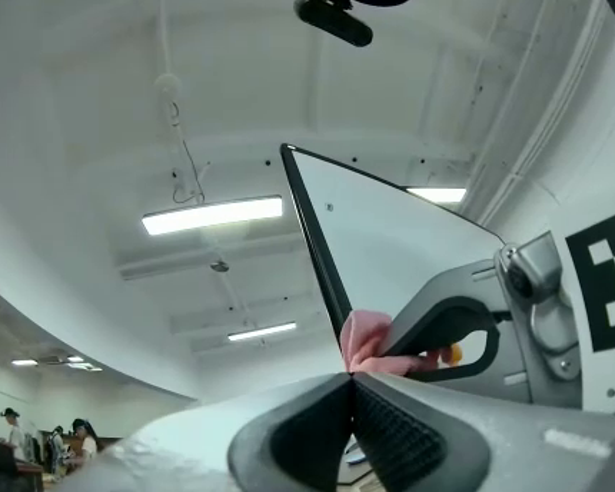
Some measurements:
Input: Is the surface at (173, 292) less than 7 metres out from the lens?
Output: yes
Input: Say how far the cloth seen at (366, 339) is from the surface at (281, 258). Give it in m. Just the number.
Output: 2.951
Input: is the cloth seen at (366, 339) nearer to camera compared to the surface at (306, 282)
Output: yes
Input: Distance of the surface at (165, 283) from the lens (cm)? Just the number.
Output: 296.1
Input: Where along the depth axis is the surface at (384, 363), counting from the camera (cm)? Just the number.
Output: 12.6
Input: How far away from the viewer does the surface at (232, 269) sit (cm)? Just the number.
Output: 301.7
